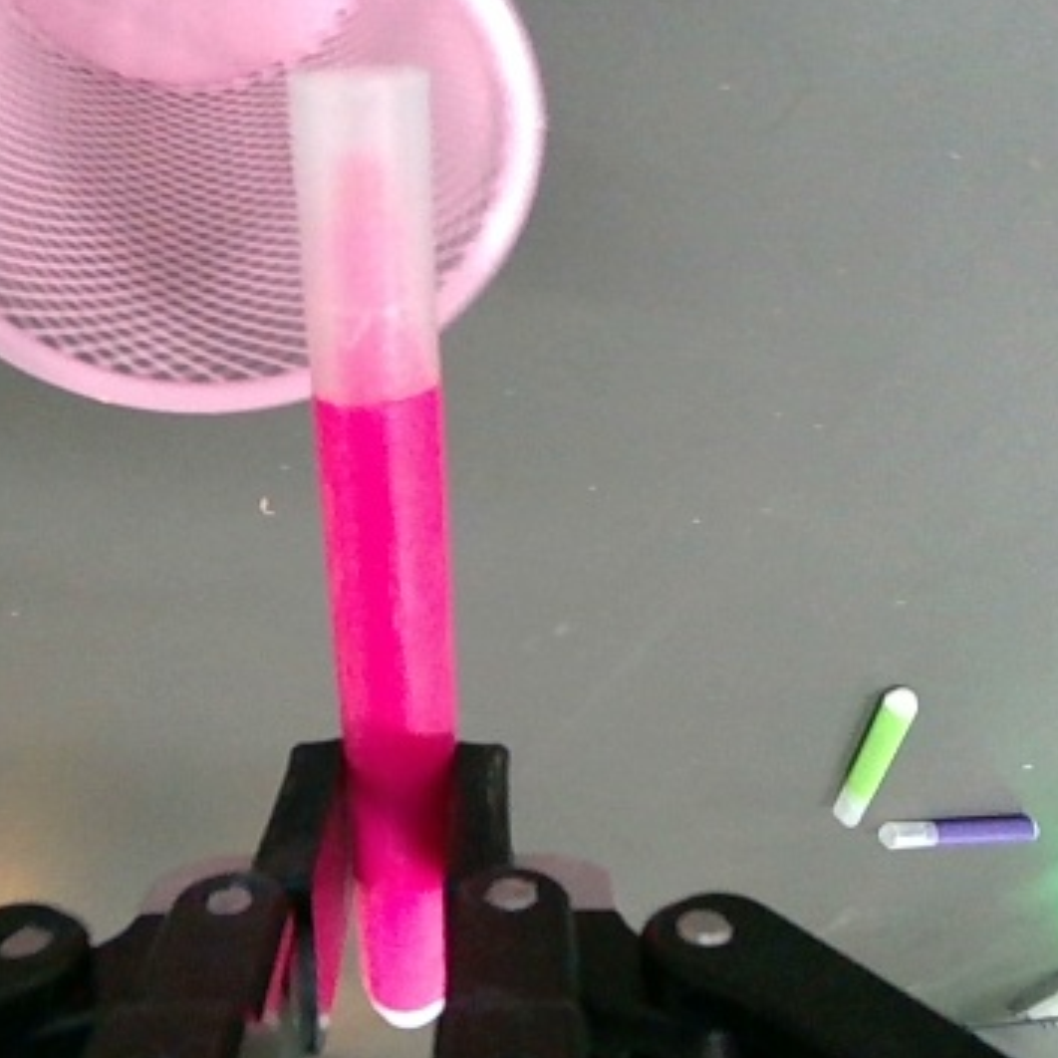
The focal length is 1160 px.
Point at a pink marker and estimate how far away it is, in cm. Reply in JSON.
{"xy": [363, 135], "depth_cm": 11.8}
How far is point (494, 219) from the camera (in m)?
0.176
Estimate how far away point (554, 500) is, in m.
0.389
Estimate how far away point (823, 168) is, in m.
0.312
